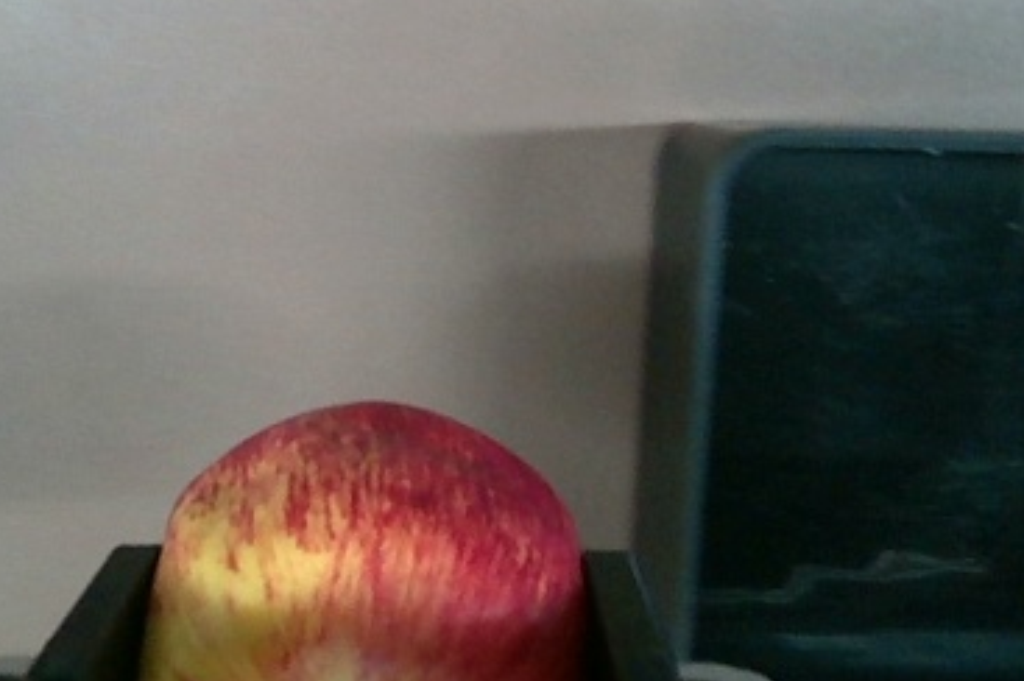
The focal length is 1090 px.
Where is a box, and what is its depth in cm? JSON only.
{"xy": [989, 386], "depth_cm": 34.3}
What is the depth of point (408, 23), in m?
0.326
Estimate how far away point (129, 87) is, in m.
0.331
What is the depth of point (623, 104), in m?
0.330
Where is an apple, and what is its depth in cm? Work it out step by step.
Pixel: (364, 520)
Edges: (149, 643), (584, 643)
Size in the image = 584 − 149 = 435 px
Physical size ≈ 5.5 cm
Depth = focal length × physical size / size in the image = 1090 × 5.5 / 435 = 13.8 cm
